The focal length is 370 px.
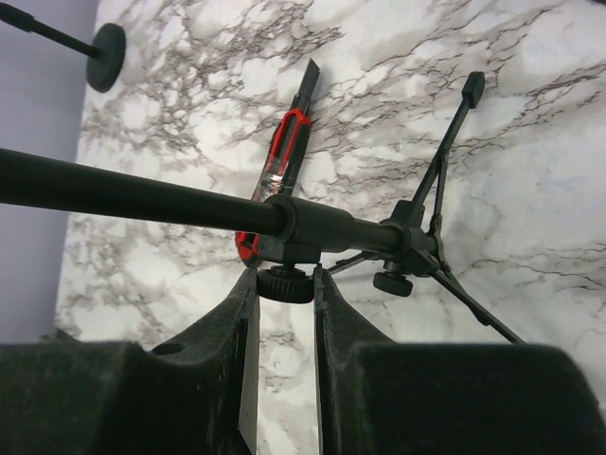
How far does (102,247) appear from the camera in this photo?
21.89 inches

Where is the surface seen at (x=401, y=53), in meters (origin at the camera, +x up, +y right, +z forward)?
(0.133, 0.072, 0.280)

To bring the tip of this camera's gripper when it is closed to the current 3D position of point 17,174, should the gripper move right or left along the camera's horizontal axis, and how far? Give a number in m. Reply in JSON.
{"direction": "left", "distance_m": 0.046}

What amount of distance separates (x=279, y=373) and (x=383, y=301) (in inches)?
4.71

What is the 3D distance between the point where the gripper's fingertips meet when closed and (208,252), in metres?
0.27

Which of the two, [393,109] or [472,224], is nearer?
[472,224]

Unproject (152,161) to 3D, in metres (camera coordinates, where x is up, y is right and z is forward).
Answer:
(0.089, -0.201, 0.488)

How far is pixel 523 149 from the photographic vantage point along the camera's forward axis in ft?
0.73

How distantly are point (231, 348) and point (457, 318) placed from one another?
196mm

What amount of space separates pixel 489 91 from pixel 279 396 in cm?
28.5

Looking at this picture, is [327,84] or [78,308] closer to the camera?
[327,84]

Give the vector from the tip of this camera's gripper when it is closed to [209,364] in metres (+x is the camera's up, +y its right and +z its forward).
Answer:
(-0.004, -0.011, -0.085)

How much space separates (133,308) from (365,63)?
0.41 metres

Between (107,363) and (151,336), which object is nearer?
(107,363)

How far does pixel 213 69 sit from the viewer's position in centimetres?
42.5

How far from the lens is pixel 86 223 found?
0.60 m

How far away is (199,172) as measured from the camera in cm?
42.3

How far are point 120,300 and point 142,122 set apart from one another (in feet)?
0.81

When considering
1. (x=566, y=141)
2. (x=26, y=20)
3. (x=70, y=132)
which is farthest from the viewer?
(x=70, y=132)

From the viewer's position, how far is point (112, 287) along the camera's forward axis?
0.53 metres

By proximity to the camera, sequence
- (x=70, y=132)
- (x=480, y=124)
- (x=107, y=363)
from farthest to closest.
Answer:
1. (x=70, y=132)
2. (x=480, y=124)
3. (x=107, y=363)

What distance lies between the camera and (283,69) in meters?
0.36

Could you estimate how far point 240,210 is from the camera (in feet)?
0.35

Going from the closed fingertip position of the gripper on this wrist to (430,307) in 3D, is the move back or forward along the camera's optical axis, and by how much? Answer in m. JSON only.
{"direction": "forward", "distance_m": 0.100}

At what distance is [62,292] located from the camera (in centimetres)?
63.4

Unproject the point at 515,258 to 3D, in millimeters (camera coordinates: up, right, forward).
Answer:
(-17, 126, 221)

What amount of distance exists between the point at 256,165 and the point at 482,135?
8.14 inches
